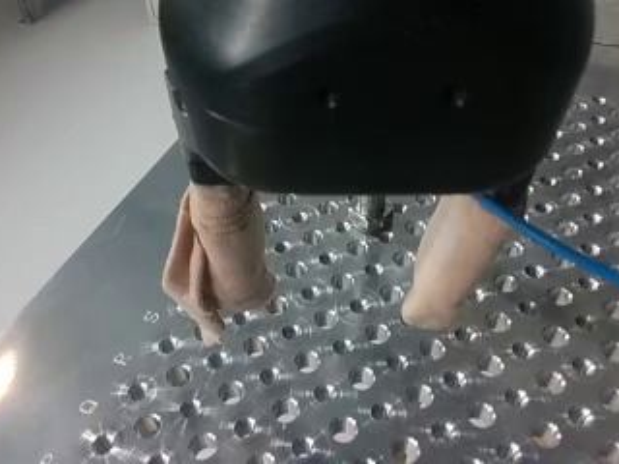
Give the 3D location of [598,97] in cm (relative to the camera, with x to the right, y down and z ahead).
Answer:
(15.8, -7.4, 32.6)

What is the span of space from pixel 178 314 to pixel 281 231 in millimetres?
59

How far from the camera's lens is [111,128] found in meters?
1.529

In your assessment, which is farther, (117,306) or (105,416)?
(117,306)

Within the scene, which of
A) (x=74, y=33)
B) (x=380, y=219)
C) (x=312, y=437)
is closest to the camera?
(x=312, y=437)

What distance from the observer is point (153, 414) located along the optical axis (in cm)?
19.3

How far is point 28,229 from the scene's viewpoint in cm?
125.8

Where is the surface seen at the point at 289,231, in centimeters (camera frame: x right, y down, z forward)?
(-0.9, 0.0, 25.6)

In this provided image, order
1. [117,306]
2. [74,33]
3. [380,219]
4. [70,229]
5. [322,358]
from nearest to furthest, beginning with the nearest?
[322,358] → [117,306] → [380,219] → [70,229] → [74,33]

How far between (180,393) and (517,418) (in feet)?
0.366

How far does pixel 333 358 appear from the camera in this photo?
20.7cm

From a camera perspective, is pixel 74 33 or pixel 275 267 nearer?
pixel 275 267

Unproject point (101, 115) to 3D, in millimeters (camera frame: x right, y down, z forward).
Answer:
(-552, -310, 1575)

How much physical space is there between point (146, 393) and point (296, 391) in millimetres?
51

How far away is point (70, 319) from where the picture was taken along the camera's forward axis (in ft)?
0.733

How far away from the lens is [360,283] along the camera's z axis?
0.232m

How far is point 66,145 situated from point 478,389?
4.820 ft

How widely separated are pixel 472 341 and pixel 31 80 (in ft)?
5.900

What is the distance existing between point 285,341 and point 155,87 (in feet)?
5.202

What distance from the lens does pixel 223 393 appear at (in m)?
0.199

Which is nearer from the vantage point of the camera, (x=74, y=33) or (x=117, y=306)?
(x=117, y=306)

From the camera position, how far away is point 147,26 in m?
1.945

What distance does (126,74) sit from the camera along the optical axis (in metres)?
1.730
